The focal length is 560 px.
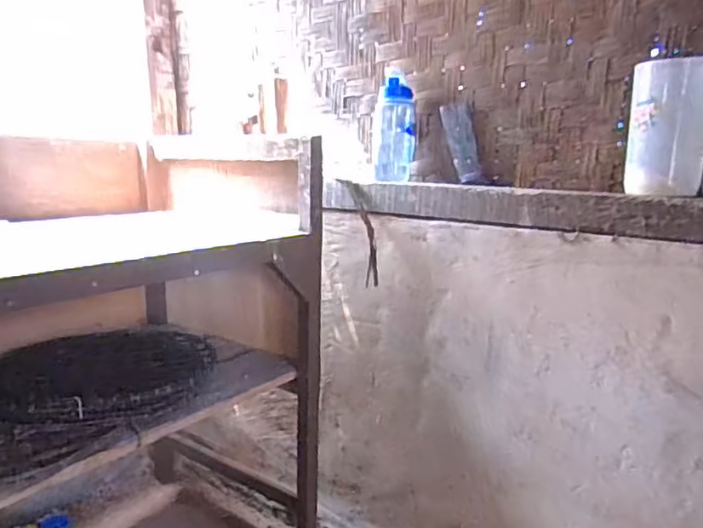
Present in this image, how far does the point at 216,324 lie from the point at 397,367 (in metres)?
0.497

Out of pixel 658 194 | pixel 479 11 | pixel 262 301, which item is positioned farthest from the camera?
pixel 262 301

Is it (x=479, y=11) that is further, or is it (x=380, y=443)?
(x=380, y=443)

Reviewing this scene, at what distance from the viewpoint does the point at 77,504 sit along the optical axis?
1378 mm

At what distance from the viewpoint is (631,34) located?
899 mm

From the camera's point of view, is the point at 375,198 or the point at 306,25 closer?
the point at 375,198

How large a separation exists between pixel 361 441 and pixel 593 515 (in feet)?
1.573

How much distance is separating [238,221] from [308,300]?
20.8 centimetres

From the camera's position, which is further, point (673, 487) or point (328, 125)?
point (328, 125)

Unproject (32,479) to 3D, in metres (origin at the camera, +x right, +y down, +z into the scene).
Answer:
(-0.428, 0.289, 0.724)

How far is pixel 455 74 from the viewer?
1068 mm

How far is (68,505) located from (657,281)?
139.9 cm

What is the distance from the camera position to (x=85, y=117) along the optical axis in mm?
1375

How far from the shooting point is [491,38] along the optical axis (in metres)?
1.022

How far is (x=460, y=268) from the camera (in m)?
1.021

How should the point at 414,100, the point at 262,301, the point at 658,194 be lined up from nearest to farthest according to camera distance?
the point at 658,194
the point at 414,100
the point at 262,301

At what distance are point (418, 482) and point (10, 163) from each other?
1125mm

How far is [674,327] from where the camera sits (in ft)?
2.694

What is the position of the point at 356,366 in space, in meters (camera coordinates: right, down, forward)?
(0.009, 0.220, 1.189)

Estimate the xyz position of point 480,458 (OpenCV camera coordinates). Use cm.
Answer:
(23.8, 36.0, 102.5)

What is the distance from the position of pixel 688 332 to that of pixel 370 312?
21.79 inches

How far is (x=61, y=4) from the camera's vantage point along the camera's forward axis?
4.265 ft

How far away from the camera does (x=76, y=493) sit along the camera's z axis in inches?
54.58
